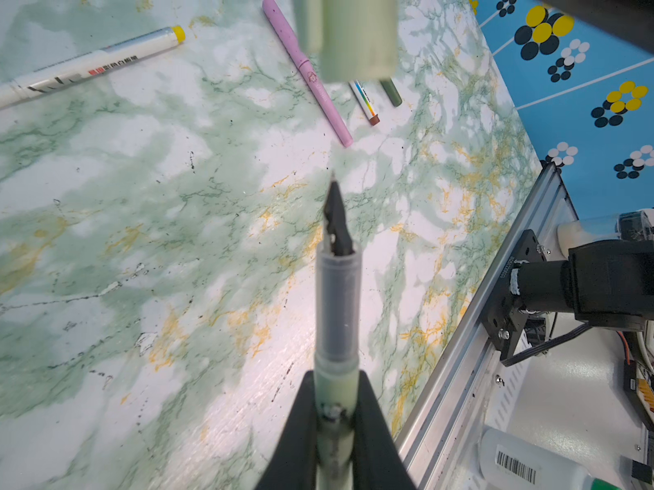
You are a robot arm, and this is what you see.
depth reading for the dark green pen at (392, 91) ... 300 mm
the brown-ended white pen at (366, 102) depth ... 274 mm
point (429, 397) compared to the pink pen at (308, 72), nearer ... The pink pen at (308, 72)
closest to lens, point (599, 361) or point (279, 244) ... Point (279, 244)
